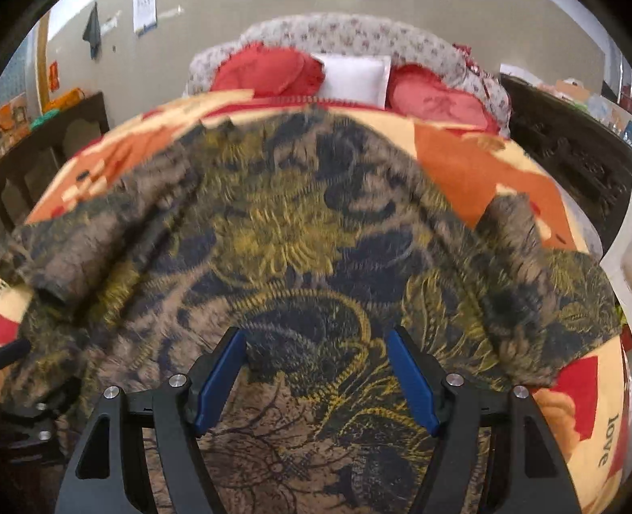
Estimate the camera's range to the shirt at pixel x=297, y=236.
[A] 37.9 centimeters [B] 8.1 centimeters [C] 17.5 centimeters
[C]
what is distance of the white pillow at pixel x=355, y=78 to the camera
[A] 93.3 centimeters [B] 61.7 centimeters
[B]
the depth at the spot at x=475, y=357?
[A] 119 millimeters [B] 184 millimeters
[A]
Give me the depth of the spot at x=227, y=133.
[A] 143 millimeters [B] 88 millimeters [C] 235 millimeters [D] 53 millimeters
[C]
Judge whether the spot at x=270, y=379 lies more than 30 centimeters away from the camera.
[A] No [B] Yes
[A]
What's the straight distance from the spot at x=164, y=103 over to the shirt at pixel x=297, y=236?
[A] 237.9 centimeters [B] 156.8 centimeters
[B]
